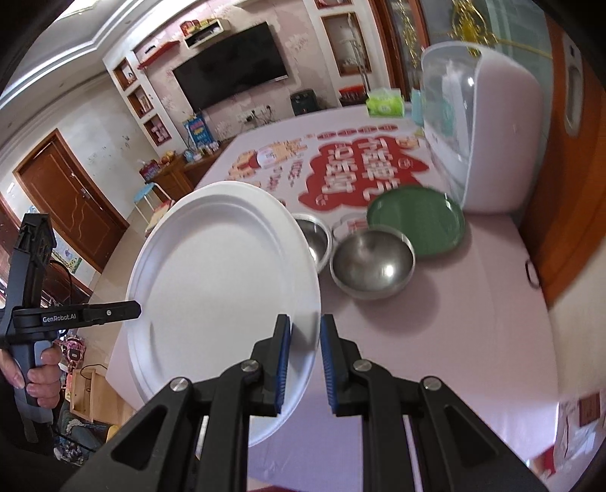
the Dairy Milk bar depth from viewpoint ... not in view
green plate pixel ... 416,221
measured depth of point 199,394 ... 64 mm
